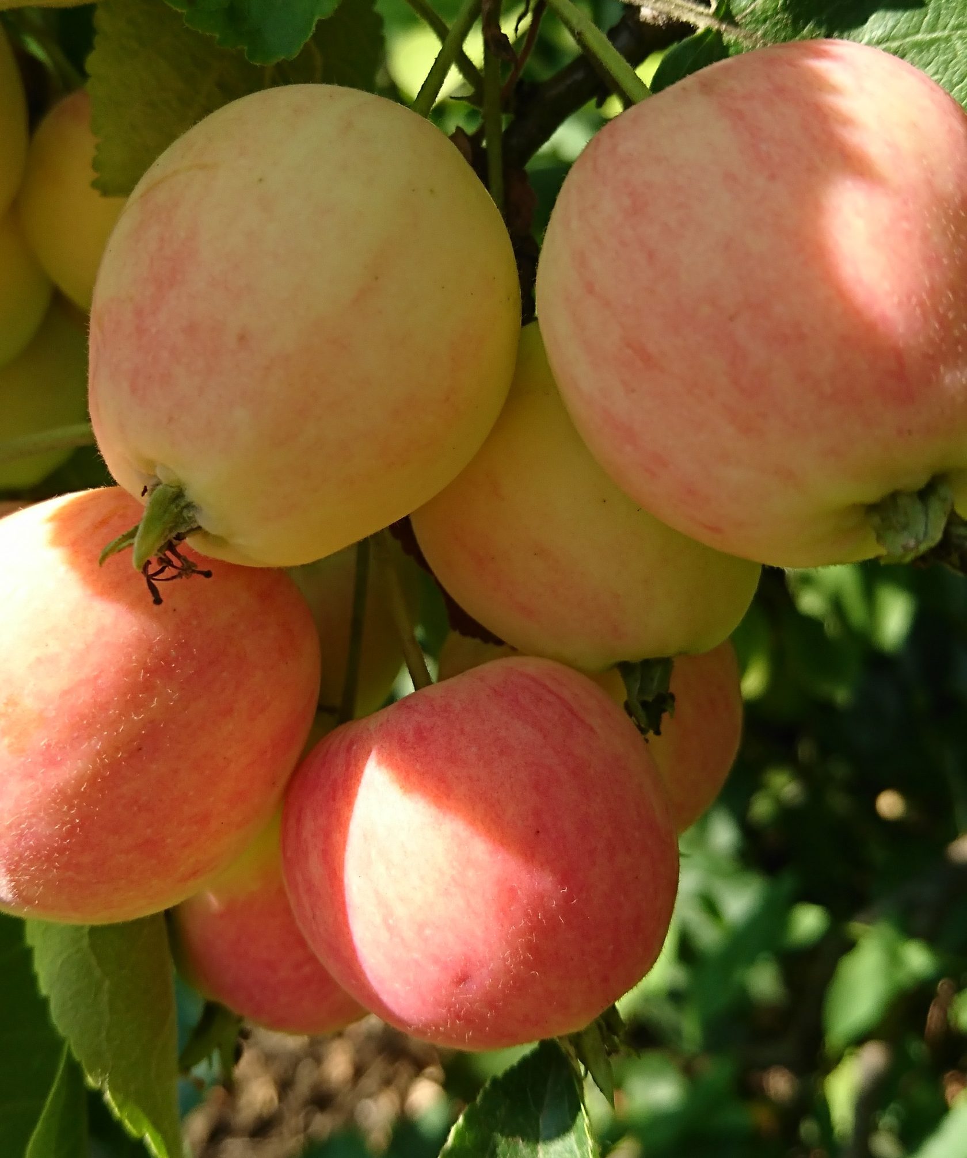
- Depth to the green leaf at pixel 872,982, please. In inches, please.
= 17.6
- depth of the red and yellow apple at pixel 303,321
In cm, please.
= 25.3
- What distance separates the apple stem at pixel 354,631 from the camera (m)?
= 0.321
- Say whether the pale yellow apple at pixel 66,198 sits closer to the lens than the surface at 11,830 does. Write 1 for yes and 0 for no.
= 0
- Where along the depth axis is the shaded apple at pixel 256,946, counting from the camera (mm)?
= 312
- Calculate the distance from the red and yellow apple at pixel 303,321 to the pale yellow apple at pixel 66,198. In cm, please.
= 9.3
